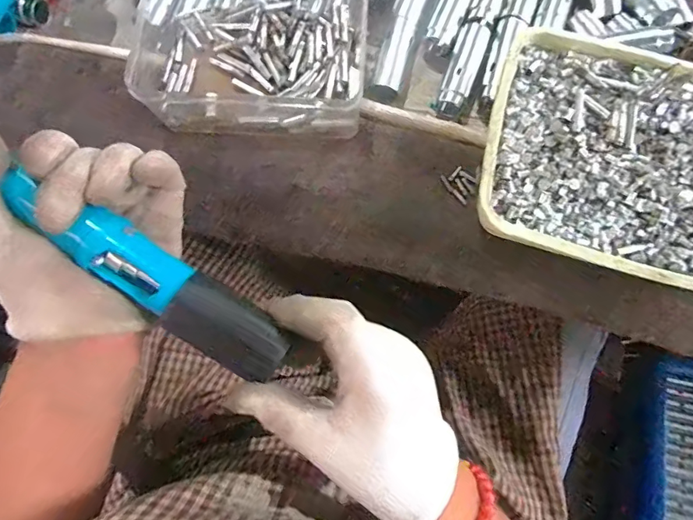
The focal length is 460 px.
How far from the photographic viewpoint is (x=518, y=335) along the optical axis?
46.6cm

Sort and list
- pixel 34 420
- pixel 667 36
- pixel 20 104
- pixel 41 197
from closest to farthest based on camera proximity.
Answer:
pixel 41 197, pixel 34 420, pixel 667 36, pixel 20 104

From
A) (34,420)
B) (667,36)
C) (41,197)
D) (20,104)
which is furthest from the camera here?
(20,104)

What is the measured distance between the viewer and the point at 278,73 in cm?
30.6

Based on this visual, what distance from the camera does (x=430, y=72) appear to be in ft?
1.126

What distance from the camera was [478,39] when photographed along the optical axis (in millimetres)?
333

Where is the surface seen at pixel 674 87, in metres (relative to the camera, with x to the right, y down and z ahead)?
(0.205, -0.108, 0.272)

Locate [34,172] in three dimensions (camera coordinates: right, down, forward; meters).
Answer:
(-0.151, -0.043, 0.222)

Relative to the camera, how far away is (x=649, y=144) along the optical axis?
274 millimetres

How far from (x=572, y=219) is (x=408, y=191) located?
0.344 ft

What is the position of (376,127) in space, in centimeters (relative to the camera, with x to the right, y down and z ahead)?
(2.2, -9.4, 31.5)

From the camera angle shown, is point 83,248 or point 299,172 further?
point 299,172

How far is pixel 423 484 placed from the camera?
24.2cm

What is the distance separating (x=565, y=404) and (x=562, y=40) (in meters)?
0.338

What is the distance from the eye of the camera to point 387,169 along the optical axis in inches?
12.38

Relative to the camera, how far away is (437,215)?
30.9 cm

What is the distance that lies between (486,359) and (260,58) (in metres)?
0.352

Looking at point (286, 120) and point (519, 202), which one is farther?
point (286, 120)

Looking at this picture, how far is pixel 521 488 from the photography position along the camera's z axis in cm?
41.9

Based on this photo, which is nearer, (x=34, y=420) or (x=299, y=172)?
(x=34, y=420)

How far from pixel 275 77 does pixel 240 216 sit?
0.330 ft

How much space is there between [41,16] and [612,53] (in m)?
0.426

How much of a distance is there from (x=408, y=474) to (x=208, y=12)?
0.324 metres
